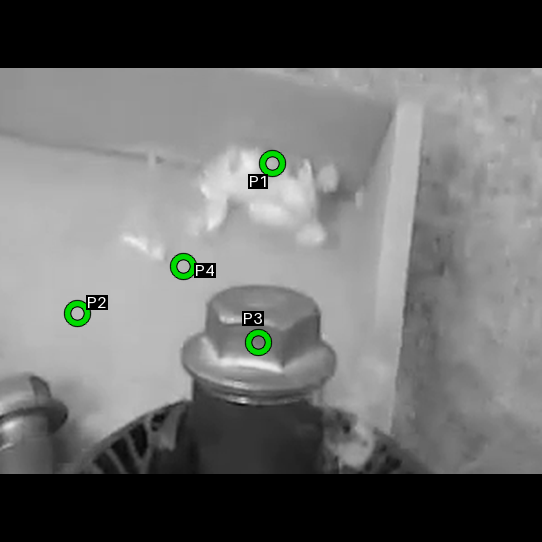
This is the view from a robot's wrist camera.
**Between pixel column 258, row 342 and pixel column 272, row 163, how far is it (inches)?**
4.3 inches

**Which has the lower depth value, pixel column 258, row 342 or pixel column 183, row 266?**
pixel column 258, row 342

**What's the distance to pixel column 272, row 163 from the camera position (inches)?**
8.4 inches

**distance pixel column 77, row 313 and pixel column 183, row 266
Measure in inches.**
1.1 inches

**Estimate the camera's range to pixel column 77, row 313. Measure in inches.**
8.1 inches

